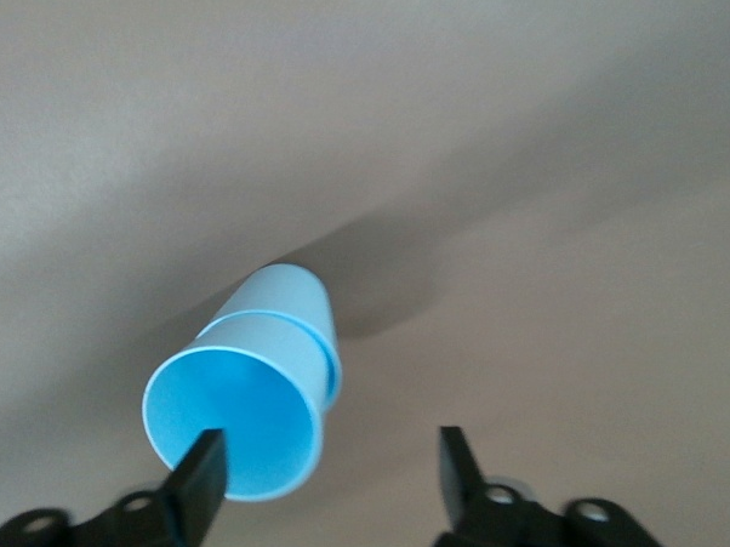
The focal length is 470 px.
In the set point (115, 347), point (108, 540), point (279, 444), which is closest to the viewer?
point (108, 540)

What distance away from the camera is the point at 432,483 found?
1.230 ft

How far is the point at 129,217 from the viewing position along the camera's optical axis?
28.1cm

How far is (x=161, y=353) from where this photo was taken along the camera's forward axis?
1.045 feet

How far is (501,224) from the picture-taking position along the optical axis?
289 mm

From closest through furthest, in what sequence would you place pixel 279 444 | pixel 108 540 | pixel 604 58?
pixel 108 540
pixel 279 444
pixel 604 58

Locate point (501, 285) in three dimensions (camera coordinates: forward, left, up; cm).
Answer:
(30.6, -8.9, -0.8)

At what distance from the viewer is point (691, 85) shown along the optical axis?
257mm

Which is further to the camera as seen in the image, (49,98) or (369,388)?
(369,388)

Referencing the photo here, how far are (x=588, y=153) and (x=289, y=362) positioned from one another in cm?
21.3

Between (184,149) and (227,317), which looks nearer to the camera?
(227,317)

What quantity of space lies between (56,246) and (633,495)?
46.6 centimetres

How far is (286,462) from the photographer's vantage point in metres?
0.19

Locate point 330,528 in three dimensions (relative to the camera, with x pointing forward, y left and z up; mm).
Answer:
(388, 29, -212)

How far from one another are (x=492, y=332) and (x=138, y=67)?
26.7 centimetres

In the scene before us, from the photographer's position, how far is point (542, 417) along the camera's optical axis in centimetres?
35.0

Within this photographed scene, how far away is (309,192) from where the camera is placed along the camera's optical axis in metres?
0.28

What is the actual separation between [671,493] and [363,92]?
0.40 m

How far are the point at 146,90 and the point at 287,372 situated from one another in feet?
0.61

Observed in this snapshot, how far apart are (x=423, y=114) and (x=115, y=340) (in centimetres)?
24.6

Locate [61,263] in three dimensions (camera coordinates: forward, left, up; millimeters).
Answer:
(290, 189, 6)

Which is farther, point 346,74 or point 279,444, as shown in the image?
point 346,74

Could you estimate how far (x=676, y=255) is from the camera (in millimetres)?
298
